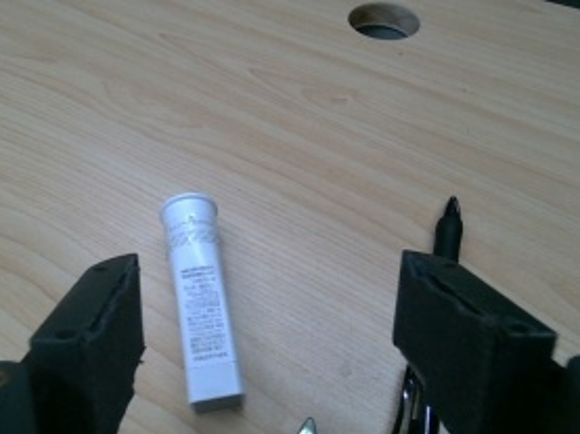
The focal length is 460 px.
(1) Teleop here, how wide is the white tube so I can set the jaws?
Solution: Approx. 0.7 inches.
